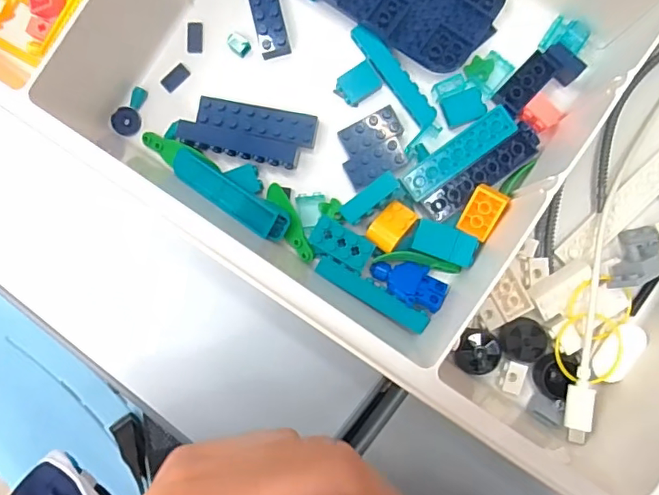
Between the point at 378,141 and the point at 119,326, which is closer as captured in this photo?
the point at 378,141

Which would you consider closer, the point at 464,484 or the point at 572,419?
the point at 572,419

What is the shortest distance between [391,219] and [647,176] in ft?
0.440

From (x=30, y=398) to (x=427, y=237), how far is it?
517mm

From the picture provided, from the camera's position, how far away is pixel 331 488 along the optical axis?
0.144 meters

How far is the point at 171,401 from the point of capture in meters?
0.283

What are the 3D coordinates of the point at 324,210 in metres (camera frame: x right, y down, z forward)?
(-0.003, -0.019, 0.278)

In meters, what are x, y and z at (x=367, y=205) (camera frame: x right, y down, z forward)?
(0.019, -0.021, 0.259)

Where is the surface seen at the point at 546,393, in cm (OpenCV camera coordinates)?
(10.9, 7.3, 26.3)

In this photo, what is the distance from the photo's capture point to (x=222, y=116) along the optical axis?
0.276 meters

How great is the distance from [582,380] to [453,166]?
0.122m

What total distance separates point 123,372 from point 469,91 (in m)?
0.240

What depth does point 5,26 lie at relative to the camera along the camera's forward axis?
0.290 metres

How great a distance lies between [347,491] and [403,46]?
8.47 inches

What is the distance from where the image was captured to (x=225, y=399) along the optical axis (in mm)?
284

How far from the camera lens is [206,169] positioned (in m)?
0.273

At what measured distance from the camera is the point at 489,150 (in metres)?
0.269

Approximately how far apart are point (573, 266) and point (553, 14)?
13.1cm

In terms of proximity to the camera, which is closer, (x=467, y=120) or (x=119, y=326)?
(x=467, y=120)

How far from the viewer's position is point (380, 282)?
10.73 inches

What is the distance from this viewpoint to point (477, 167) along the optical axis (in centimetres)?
27.2
